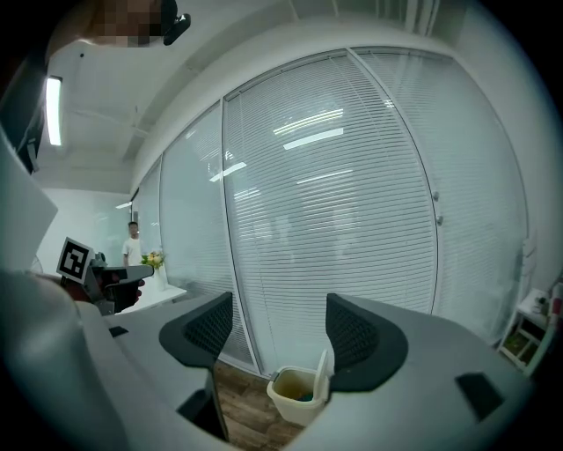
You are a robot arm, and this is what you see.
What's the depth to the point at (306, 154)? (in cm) 50.5 centimetres.
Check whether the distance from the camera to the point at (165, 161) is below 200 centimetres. Yes.
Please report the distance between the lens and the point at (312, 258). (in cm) 52.0 centimetres.
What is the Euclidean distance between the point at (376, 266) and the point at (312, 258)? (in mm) 250 millimetres.
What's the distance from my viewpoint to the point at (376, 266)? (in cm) 42.3 centimetres.
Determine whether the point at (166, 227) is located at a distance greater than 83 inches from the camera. No.
